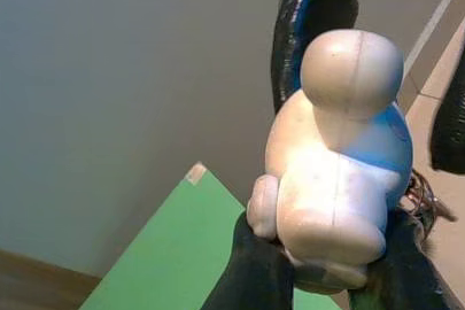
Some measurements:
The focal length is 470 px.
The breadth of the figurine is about 2.7 centimeters.
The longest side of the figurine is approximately 4.4 centimeters.
